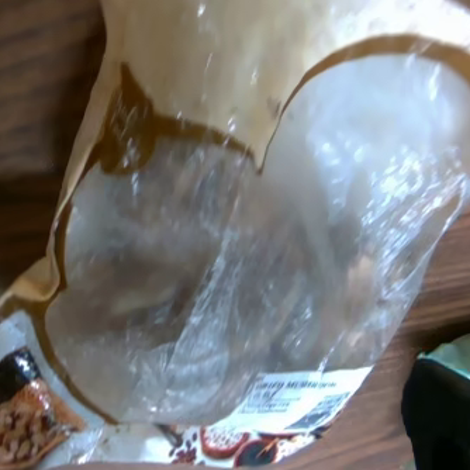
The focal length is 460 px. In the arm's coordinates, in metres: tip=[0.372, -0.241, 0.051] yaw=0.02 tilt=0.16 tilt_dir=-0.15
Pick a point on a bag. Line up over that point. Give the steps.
Bag: at (245, 246)
Where the gripper would land: (159, 319)
Error right in the image ≈ 0.020 m
Error up in the image ≈ 0.019 m
Image right, in the arm's axes = (cos(yaw), sin(yaw)) = (cos(0.02), sin(0.02)) = (1.000, 0.020)
Image up, in the arm's axes = (-sin(yaw), cos(yaw)) = (-0.020, 1.000)
Move = error right × image right + error up × image up = 0.020 × (1.000, 0.020) + 0.019 × (-0.020, 1.000) = (0.020, 0.019) m
New position = tip + move = (0.372, -0.241) + (0.020, 0.019) = (0.392, -0.222) m
Distance to move = √(0.020² + 0.019²) = 0.028 m
Lined up to begin with (within 0.02 m)? 0.028 ≥ 0.02, so no
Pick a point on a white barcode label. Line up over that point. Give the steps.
White barcode label: at (294, 389)
Where the gripper would land: (159, 319)
Error right in the image ≈ 0.040 m
Error up in the image ≈ -0.032 m
Image right, in the arm's axes = (cos(yaw), sin(yaw)) = (cos(0.02), sin(0.02)) = (1.000, 0.020)
Image up, in the arm's axes = (-sin(yaw), cos(yaw)) = (-0.020, 1.000)
Move = error right × image right + error up × image up = 0.040 × (1.000, 0.020) + (-0.032) × (-0.020, 1.000) = (0.041, -0.031) m
New position = tip + move = (0.372, -0.241) + (0.041, -0.031) = (0.413, -0.272) m
Distance to move = √(0.041² + (-0.031)²) = 0.051 m
Lined up to begin with (within 0.02 m)? 0.051 ≥ 0.02, so no
